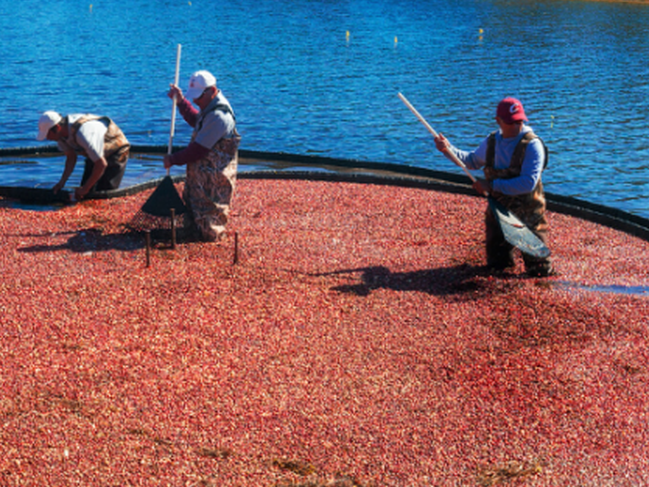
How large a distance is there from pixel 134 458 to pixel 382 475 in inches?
68.0

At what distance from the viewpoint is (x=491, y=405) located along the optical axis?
8539 millimetres

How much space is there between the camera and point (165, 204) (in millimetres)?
12163

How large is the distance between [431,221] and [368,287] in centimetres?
298

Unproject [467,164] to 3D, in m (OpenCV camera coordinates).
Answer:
(1.57, -0.90, 11.83)

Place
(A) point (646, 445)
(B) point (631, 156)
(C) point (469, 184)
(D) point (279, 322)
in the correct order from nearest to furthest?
(A) point (646, 445) → (D) point (279, 322) → (C) point (469, 184) → (B) point (631, 156)

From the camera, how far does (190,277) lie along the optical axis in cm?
1087

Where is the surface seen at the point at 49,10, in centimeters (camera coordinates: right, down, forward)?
(-1481, -1264, 5324)

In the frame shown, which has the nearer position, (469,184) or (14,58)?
(469,184)

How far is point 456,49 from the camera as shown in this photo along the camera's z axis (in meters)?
41.4

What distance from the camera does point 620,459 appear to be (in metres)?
7.91

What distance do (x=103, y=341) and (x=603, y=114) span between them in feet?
67.3

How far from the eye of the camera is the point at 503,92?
98.2 feet

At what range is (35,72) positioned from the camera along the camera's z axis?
30884 millimetres

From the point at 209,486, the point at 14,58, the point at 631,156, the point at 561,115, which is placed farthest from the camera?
the point at 14,58

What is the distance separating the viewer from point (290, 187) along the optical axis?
15.2 m

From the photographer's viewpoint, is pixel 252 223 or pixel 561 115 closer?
pixel 252 223

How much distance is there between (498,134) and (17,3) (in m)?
50.7

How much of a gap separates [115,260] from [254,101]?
16.4 metres

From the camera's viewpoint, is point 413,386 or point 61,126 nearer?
point 413,386

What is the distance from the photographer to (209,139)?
38.4 ft

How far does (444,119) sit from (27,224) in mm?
14802

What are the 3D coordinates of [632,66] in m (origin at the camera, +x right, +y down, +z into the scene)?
(10.31, -6.08, 36.72)
